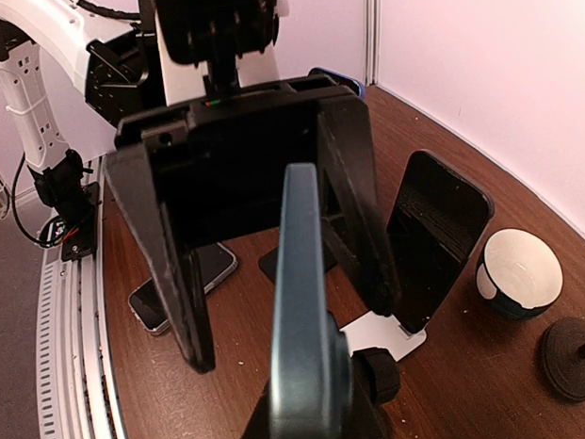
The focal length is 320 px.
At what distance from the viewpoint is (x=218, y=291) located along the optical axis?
38.9 centimetres

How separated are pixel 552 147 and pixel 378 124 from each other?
0.358 m

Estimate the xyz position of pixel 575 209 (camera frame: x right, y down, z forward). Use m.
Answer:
(0.494, -0.015, 0.406)

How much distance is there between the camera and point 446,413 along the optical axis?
258 mm

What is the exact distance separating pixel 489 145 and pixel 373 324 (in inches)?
18.24

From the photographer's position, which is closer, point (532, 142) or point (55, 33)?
point (55, 33)

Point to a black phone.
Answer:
[435, 232]

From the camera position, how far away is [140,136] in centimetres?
12.2

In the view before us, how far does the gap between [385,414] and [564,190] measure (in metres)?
0.479

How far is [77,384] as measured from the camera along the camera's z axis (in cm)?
29.7

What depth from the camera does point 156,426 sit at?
0.270 m

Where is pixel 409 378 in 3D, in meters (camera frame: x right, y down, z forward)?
(0.121, 0.167, 0.291)

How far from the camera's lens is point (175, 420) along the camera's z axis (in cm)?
27.6

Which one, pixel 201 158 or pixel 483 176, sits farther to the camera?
pixel 483 176

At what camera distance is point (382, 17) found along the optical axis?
2.248 ft

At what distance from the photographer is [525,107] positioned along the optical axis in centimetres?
44.3

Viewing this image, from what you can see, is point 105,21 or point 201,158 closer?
point 201,158

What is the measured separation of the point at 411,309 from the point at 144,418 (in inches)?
11.70
